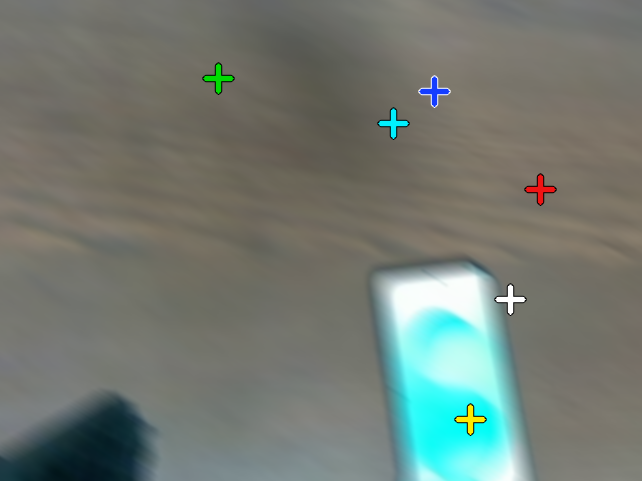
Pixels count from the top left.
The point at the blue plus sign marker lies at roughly 18.1 inches from the camera.
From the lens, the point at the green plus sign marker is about 17.1 inches away.
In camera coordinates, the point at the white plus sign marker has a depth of 16.9 inches.
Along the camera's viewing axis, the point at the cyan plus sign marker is 17.7 inches out.
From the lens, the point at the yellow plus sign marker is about 15.6 inches away.
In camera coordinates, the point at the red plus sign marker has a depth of 17.9 inches.
